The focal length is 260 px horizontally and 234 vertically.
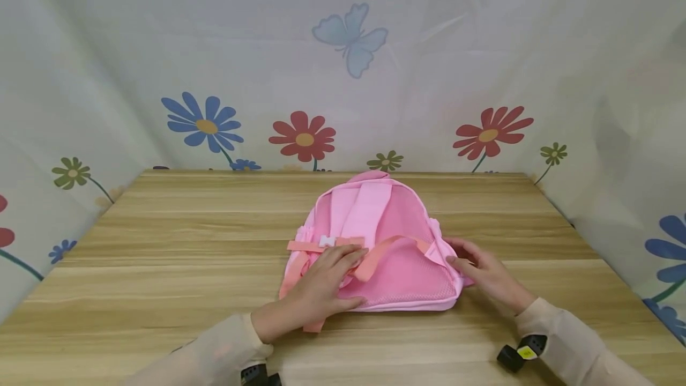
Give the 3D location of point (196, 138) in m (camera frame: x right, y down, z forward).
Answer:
(-0.345, -0.139, 0.595)

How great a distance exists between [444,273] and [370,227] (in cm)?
14.4

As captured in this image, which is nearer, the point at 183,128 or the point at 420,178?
the point at 183,128

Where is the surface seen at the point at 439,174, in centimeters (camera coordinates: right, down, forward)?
(24.6, -5.9, 71.6)

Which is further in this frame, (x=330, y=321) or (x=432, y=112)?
(x=432, y=112)

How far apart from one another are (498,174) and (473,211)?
0.20m

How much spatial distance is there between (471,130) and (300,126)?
1.269 feet

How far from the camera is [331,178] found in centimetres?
67.3

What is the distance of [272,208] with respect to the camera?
578 millimetres

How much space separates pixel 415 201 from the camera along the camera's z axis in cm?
51.8

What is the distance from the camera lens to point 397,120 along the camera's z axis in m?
0.58

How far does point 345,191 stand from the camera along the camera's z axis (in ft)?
1.81

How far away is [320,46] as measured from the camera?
450 mm

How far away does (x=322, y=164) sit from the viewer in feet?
2.21

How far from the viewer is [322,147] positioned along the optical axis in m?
0.63

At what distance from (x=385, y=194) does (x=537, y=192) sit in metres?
0.42

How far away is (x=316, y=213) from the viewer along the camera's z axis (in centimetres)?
52.0

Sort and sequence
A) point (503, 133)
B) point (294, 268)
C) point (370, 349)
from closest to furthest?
point (370, 349) → point (294, 268) → point (503, 133)

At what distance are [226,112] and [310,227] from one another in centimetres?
31.6

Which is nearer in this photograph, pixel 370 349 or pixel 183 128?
pixel 370 349

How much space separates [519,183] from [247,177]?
0.70 m

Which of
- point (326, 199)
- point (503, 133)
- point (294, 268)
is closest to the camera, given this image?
point (294, 268)

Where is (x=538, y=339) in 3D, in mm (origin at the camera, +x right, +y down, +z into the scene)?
(235, 199, 327)
